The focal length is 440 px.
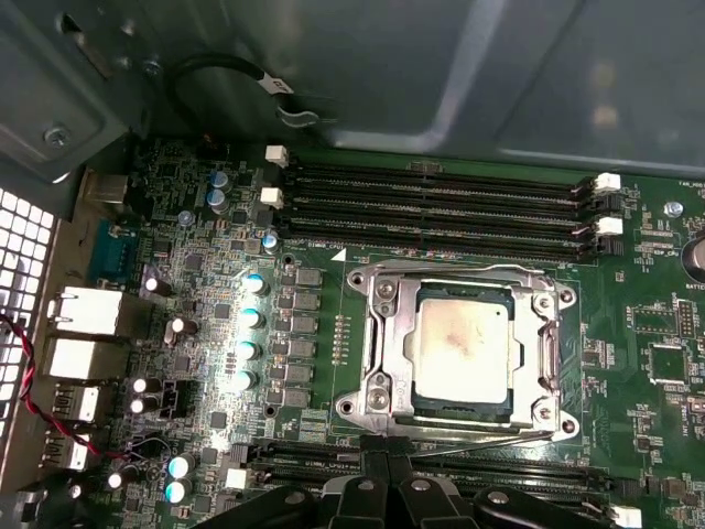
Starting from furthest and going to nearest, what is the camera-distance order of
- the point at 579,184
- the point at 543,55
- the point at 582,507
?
the point at 579,184 → the point at 582,507 → the point at 543,55

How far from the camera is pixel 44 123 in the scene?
13.2 centimetres

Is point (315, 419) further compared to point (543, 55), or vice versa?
point (315, 419)

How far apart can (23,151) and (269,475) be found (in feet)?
0.472

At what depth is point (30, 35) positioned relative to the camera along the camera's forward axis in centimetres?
11.3

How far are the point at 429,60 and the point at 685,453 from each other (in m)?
0.192

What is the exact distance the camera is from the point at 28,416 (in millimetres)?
155

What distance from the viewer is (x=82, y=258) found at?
0.178 meters

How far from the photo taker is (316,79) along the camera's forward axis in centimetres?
16.9

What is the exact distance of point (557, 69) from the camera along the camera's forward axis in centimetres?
14.7

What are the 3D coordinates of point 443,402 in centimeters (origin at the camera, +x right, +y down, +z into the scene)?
(3.8, 5.5, 18.1)

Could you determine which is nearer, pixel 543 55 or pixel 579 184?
pixel 543 55

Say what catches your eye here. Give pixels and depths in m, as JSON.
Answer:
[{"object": "green motherboard", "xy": [210, 320], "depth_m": 0.193}]

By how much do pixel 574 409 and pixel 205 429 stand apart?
0.158 m

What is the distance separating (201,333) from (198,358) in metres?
0.011

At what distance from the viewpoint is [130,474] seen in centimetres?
17.5

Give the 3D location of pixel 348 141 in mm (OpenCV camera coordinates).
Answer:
(-2, -62, 210)

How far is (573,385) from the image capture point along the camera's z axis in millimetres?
188
